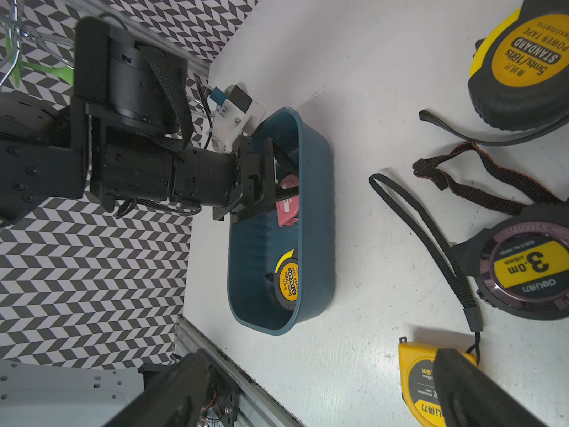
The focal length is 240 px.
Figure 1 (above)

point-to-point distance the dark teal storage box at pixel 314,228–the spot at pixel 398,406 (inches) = 6
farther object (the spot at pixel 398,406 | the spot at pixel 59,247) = spot at pixel 59,247
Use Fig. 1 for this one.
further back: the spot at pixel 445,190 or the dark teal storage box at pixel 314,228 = dark teal storage box at pixel 314,228
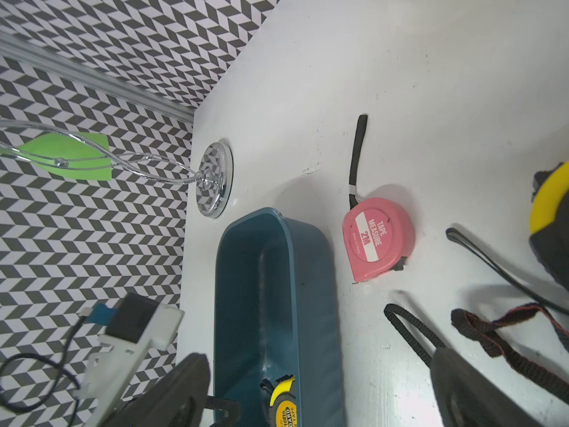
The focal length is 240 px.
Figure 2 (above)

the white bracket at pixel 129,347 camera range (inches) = 7
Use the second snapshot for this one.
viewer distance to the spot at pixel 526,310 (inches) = 5
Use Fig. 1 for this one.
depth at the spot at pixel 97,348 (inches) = 24
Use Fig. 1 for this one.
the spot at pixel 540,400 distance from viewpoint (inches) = 5
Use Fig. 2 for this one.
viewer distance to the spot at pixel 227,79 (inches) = 21
